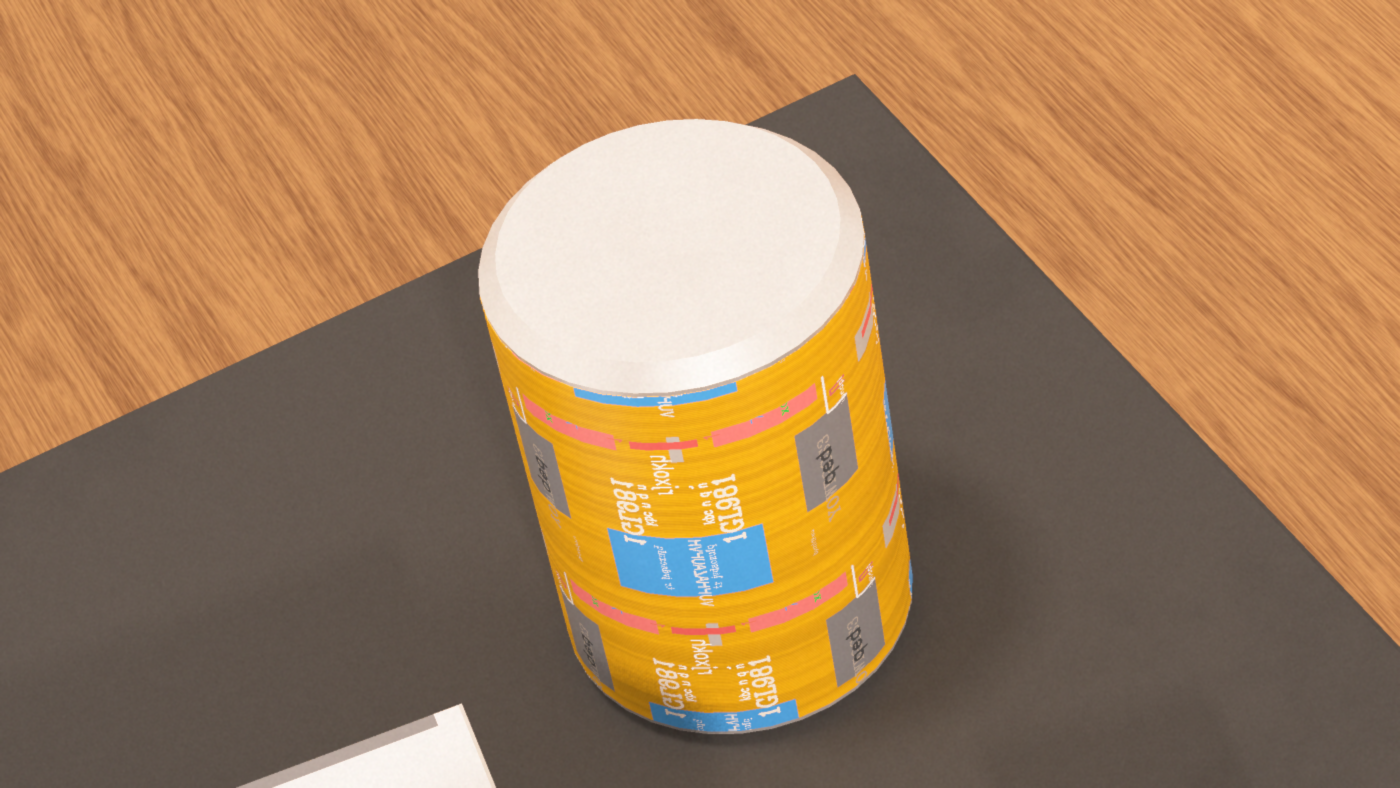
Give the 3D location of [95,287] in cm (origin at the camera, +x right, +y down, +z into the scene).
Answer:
(-40.8, -7.2, 218.3)

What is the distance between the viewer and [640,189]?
0.62m

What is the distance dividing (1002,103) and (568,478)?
5.241 feet

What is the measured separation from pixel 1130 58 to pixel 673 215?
1623 millimetres

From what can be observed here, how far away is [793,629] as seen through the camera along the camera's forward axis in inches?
25.29

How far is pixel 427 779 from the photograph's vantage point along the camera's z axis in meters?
0.62

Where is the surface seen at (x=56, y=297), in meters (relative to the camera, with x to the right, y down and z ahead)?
(-0.434, -0.065, 2.182)

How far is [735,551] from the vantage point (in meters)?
0.62

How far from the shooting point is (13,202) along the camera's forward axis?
2.26 metres

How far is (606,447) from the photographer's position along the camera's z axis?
1.981ft

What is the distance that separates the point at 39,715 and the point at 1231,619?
255 millimetres

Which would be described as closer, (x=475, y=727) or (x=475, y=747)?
(x=475, y=747)

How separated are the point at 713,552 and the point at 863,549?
0.04 m

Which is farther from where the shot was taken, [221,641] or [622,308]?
[221,641]

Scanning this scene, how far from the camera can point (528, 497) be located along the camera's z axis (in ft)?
2.37

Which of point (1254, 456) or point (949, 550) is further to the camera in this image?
point (1254, 456)

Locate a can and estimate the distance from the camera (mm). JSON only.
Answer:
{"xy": [703, 420], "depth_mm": 595}

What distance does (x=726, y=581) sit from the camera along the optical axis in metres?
0.63
